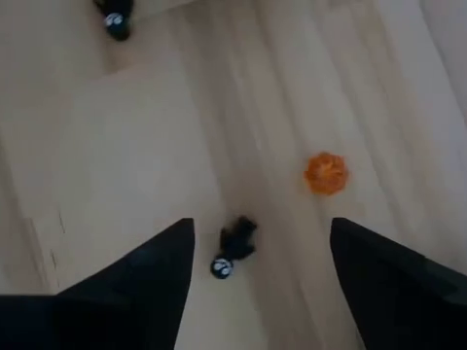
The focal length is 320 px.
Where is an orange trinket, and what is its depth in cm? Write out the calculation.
Location: (326, 174)
Edge pixels: (304, 168), (347, 180)
Apparent size = √((347 − 304)² + (180 − 168)²) = 45 px
Actual size ≈ 2.3 cm
Depth = focal length × actual size ÷ apparent size = 320 × 2.3 ÷ 45 = 16.4 cm
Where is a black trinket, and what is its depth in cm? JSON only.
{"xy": [233, 250], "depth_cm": 16.7}
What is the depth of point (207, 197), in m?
0.176
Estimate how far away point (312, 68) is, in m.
0.179
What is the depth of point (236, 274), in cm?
17.4
